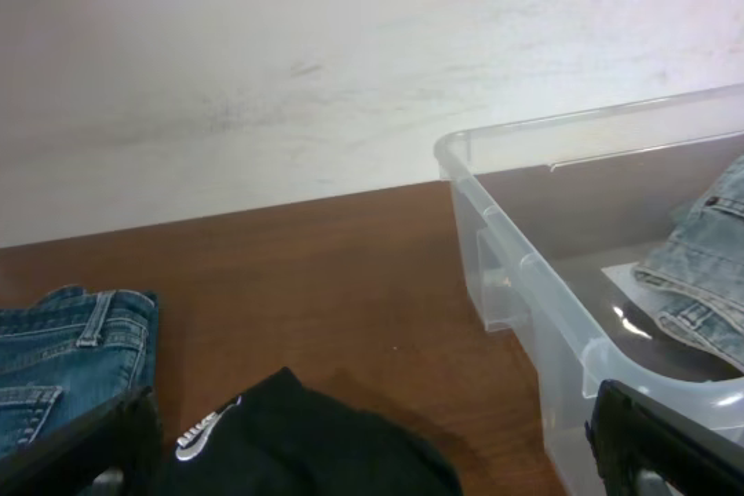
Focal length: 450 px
Q1. Which half of the photo could be discarded by mistake without losing the part of the container at <569, 183>, right or left?
A1. Left

Q2. If this photo were flipped horizontally, which side would the container at <569, 183> be on, left or right?
A2. Left

